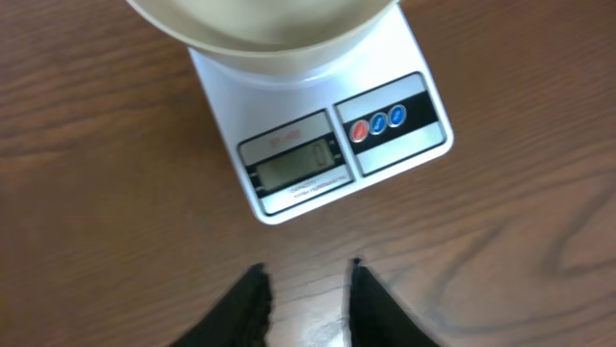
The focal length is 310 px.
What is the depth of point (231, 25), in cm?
20.4
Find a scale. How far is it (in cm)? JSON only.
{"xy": [328, 128], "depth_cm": 21.9}
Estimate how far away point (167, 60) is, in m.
0.24
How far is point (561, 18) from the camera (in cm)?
24.8
